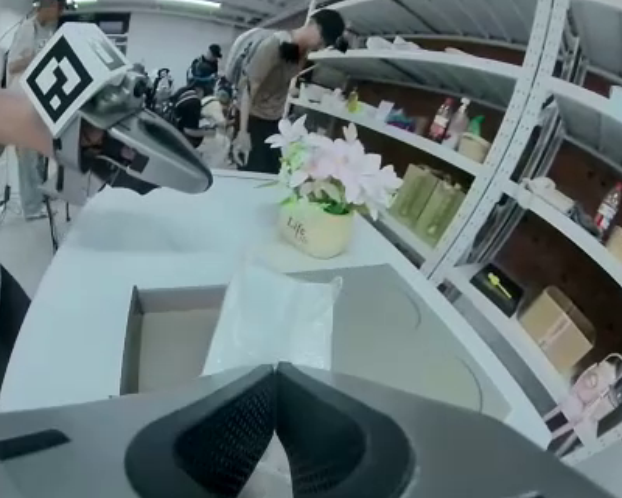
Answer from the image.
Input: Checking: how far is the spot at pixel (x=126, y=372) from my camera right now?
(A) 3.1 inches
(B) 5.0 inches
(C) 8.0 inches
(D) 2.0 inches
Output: (B)
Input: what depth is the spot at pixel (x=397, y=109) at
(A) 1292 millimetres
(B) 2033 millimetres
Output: (A)
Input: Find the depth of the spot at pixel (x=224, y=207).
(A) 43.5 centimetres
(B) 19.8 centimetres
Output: (A)
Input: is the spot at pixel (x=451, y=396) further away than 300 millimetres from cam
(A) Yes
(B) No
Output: (B)
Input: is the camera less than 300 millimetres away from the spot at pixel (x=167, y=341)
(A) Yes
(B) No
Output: (A)
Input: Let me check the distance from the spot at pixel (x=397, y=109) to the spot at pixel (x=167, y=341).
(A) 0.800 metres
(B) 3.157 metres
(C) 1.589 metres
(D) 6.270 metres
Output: (C)
